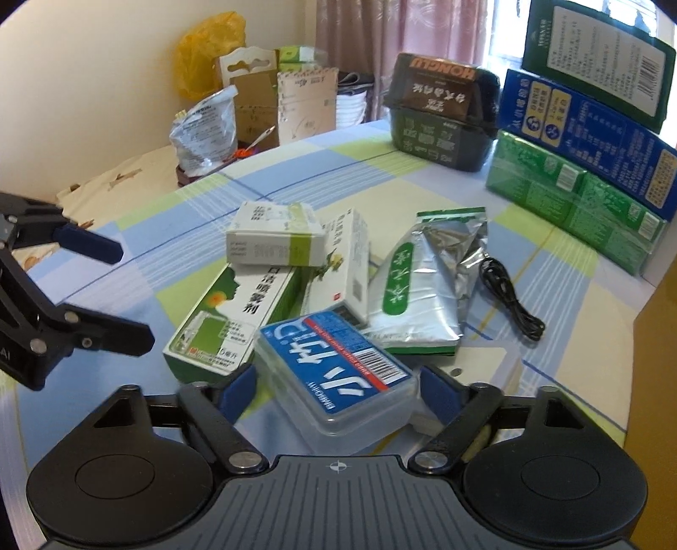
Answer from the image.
| more distant: point (222, 102) or point (591, 188) | point (222, 102) |
| camera-to-point (93, 172) distance (millimeters) | 1160 |
| point (458, 204) depth value (millimeters) | 372 |
| range to point (480, 64) (millimeters) | 998 |
